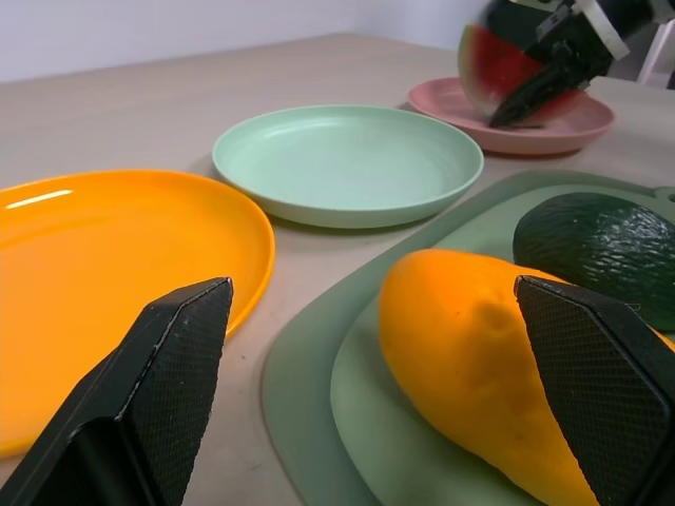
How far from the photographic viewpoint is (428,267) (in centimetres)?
12.9

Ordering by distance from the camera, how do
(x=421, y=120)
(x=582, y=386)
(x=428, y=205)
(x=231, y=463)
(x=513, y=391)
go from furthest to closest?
1. (x=421, y=120)
2. (x=428, y=205)
3. (x=231, y=463)
4. (x=513, y=391)
5. (x=582, y=386)

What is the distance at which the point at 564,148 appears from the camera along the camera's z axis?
323 millimetres

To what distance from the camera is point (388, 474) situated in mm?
122

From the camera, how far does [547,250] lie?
0.167 meters

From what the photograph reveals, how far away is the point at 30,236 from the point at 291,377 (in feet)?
0.621

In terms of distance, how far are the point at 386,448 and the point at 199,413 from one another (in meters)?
0.071

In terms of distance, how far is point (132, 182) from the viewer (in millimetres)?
268

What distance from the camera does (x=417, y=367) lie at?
0.375 feet

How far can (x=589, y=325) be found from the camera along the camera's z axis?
2.85 inches

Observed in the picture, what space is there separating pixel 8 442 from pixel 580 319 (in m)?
0.166

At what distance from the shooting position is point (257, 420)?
0.474 ft

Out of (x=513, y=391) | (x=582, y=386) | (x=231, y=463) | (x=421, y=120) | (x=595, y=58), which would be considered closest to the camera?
(x=582, y=386)

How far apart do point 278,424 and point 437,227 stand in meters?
0.151

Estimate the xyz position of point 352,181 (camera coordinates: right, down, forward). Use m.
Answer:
(0.011, -0.053, 0.304)

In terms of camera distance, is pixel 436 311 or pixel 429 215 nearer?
pixel 436 311

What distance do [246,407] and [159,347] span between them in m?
0.092

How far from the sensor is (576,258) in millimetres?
161

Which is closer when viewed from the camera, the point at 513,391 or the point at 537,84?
the point at 513,391

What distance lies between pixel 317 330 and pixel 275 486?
0.215 feet

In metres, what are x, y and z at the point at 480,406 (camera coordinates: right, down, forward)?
(0.035, 0.038, 0.102)

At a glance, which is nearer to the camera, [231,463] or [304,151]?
[231,463]

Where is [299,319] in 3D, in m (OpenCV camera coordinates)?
(-0.017, 0.029, 0.184)
